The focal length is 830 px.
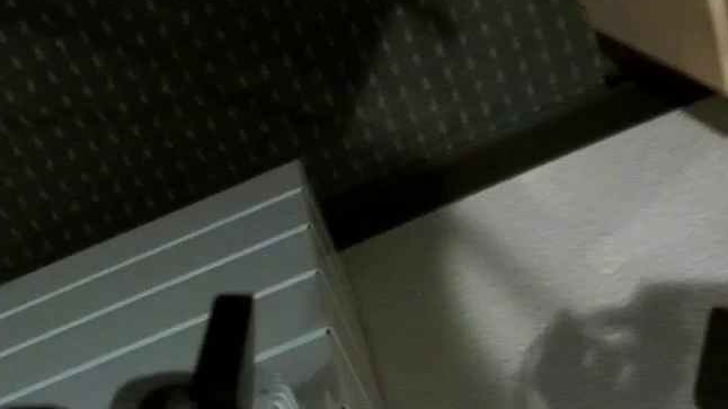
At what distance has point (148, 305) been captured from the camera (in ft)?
1.99

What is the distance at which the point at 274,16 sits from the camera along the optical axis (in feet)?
2.85

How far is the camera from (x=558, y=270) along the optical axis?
0.71 metres

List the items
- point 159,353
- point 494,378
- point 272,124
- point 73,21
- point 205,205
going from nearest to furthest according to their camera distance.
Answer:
1. point 159,353
2. point 494,378
3. point 205,205
4. point 73,21
5. point 272,124

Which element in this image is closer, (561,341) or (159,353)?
(159,353)

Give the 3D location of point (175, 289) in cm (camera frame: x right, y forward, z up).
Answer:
(-14.3, 61.7, -6.4)

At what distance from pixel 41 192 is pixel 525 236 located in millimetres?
533

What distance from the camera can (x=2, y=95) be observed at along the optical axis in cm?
86.8

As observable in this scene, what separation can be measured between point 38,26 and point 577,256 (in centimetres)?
58.1

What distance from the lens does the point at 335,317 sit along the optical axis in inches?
21.18

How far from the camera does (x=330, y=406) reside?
41.7cm

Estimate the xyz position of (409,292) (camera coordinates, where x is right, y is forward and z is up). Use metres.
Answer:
(0.042, 0.766, -0.082)

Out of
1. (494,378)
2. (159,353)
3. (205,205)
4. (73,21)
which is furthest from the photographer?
(73,21)

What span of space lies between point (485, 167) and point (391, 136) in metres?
0.11

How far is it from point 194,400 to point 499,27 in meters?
0.83

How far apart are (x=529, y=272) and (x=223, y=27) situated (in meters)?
0.41

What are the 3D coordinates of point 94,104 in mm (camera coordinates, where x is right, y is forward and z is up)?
(-291, 884, 108)

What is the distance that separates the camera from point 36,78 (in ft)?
2.84

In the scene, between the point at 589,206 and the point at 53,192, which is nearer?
the point at 589,206

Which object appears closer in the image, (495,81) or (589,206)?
(589,206)

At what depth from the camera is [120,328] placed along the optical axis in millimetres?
590

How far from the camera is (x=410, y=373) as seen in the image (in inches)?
26.01

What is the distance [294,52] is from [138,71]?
168mm
